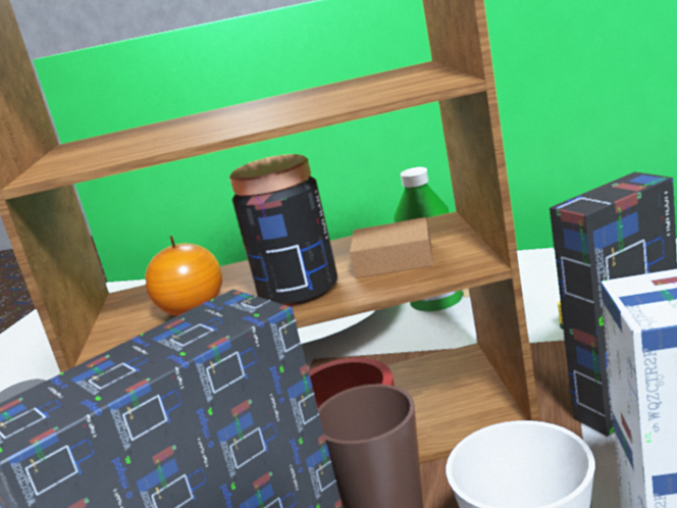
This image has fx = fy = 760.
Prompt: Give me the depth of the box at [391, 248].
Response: About 61.3 centimetres

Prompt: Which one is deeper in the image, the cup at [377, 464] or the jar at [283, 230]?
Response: The jar

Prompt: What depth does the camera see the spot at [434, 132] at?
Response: About 108.5 centimetres

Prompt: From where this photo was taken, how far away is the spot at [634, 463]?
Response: About 43.3 centimetres

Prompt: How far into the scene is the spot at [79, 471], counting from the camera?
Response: About 36.9 centimetres

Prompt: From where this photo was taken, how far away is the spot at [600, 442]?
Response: About 60.5 centimetres

